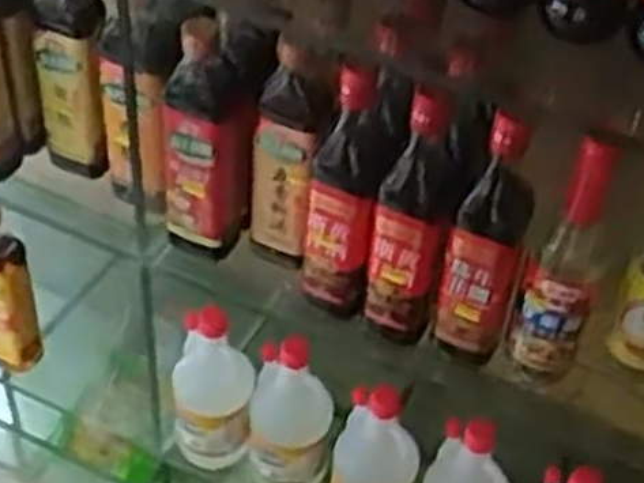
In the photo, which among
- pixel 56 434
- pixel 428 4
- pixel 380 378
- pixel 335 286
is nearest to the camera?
pixel 428 4

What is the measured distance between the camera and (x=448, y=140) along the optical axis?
87.9 centimetres

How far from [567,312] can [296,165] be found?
0.27 metres

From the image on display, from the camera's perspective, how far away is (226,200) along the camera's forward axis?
3.371 feet

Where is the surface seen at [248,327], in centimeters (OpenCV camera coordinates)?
(-8.0, 9.3, 118.8)

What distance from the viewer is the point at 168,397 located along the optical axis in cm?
127.2

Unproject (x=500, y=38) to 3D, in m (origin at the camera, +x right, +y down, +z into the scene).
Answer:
(0.141, -0.160, 0.853)

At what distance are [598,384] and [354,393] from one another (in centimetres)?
37.5

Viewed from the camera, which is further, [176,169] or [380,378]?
[380,378]

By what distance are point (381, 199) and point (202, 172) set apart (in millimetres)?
190

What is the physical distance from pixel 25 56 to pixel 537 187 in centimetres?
56.0

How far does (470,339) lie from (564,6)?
0.32 m

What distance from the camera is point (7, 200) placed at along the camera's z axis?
3.764ft

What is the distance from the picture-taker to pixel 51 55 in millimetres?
1064

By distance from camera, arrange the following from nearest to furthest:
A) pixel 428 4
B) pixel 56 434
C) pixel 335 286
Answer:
pixel 428 4 < pixel 335 286 < pixel 56 434

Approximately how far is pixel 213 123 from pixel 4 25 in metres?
0.27

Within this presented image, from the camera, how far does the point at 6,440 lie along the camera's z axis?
4.933 feet

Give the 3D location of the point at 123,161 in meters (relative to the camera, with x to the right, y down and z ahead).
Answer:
(-0.197, -0.080, 1.089)

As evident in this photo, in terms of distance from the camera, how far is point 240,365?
3.916 ft

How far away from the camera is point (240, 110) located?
95.2 centimetres

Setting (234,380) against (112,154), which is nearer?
(112,154)

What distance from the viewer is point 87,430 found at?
1.52 meters

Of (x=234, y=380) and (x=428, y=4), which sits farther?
(x=234, y=380)
